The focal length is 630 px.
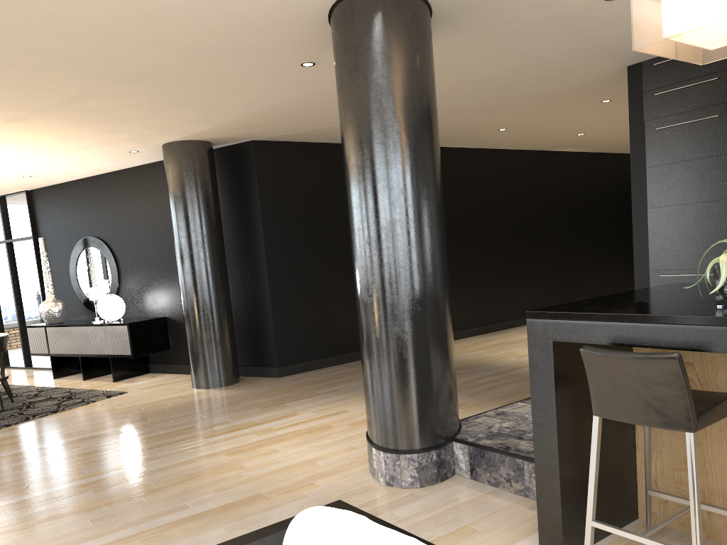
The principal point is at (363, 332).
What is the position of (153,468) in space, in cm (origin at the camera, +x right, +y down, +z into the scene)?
(-148, 96, 442)

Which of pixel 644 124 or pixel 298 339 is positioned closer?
pixel 644 124

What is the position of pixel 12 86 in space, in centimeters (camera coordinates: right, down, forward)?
(-245, -172, 438)

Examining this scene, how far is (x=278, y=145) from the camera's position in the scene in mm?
7247

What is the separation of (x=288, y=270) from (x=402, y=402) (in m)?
4.15

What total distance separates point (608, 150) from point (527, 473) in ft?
29.6

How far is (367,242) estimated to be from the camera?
352 centimetres

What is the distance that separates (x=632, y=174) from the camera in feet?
17.8

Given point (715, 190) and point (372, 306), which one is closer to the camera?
point (372, 306)

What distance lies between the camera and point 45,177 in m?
8.39

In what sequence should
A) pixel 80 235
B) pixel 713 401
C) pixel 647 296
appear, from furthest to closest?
pixel 80 235 > pixel 647 296 > pixel 713 401

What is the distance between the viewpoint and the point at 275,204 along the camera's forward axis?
7.26 m

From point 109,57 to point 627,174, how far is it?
9940 mm

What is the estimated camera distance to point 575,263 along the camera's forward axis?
10681 millimetres

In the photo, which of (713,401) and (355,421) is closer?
(713,401)

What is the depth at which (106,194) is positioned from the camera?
848 centimetres

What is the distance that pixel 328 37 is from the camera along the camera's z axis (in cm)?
397

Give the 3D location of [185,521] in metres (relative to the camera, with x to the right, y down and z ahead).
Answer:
(-0.97, 1.04, 3.43)

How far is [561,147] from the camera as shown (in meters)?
9.96

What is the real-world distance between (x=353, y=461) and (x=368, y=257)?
4.72ft

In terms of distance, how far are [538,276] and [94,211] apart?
6.74 meters

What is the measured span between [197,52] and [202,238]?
3.05 metres

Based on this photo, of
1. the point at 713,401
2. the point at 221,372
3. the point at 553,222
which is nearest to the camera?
the point at 713,401
